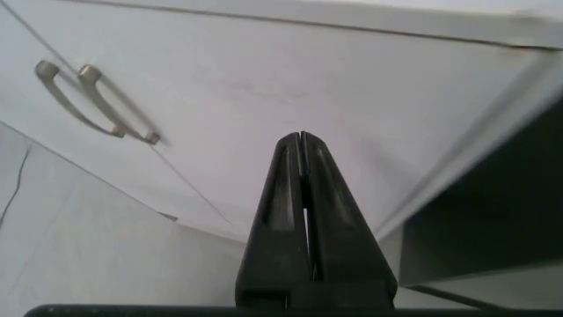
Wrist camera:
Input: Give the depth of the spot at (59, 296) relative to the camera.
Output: ~924 millimeters
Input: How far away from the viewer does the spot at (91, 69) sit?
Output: ~256 millimeters
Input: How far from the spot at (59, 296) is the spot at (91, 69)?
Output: ~1013 millimeters
